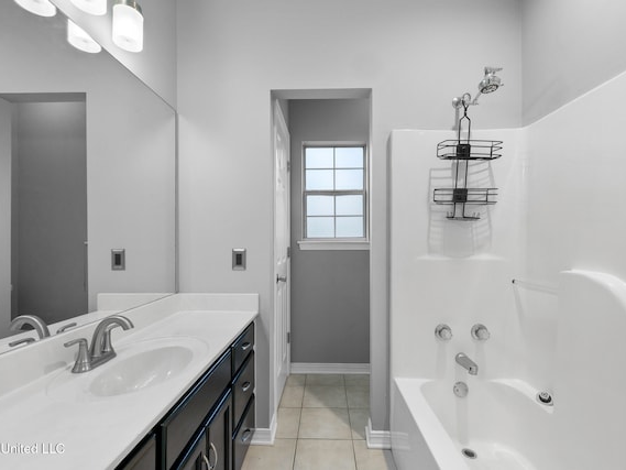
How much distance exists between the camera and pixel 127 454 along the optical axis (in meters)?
0.68

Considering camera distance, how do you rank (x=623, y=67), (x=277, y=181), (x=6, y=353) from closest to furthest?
(x=6, y=353) → (x=623, y=67) → (x=277, y=181)

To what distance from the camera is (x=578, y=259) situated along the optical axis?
132 centimetres

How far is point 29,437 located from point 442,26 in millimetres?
2545

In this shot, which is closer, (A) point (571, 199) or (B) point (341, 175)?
(A) point (571, 199)

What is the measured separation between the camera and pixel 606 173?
117cm

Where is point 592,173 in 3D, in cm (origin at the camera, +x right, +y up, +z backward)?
(118, 26, -123)

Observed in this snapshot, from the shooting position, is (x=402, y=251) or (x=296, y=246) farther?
(x=296, y=246)

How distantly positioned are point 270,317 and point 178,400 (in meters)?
0.97

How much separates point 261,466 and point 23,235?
1.62 metres

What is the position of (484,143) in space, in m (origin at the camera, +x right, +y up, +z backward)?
(1.02, 0.54, -1.76)

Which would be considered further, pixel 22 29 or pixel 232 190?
pixel 232 190

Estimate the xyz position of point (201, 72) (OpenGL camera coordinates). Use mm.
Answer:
(-701, 1031, -1918)

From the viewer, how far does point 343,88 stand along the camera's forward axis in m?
1.87

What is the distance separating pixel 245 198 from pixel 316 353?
5.72 feet

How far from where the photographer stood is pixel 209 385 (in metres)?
1.19

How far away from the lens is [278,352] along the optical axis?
2.25 metres

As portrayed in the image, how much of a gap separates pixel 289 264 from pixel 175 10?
204 cm

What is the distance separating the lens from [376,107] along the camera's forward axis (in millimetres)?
1859

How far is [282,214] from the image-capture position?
7.67ft

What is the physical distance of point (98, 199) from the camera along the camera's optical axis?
1295mm

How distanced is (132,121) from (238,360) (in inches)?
52.0

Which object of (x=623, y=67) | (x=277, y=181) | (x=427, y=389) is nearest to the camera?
(x=623, y=67)
